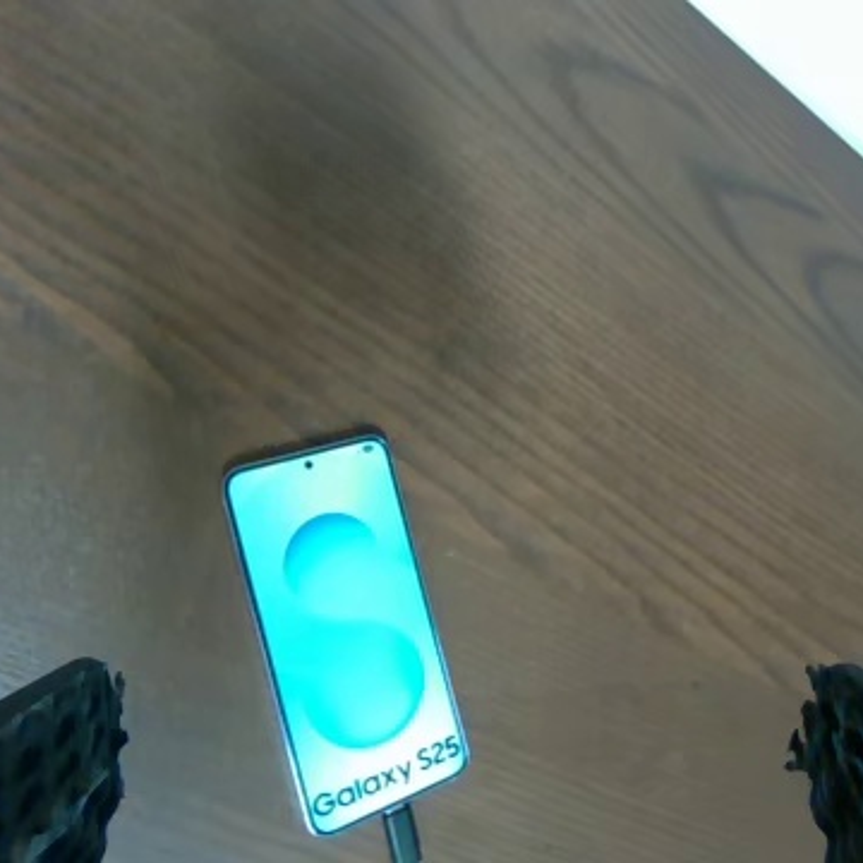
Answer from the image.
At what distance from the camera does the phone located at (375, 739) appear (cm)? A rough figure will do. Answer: Approximately 31 cm.
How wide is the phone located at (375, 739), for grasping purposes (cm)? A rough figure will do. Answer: Approximately 7 cm.
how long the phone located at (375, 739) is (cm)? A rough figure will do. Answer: Approximately 15 cm.
